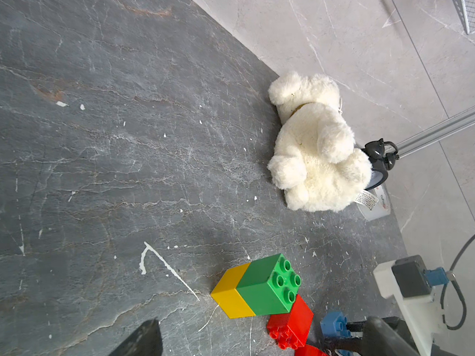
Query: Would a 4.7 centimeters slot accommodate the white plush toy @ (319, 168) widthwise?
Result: No
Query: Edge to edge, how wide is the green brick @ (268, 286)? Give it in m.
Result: 0.048 meters
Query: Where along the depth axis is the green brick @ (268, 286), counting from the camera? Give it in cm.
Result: 19.3 centimeters
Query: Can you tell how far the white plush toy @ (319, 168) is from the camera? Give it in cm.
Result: 36.0 centimeters
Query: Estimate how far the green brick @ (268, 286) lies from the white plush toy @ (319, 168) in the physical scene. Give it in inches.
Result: 8.3 inches
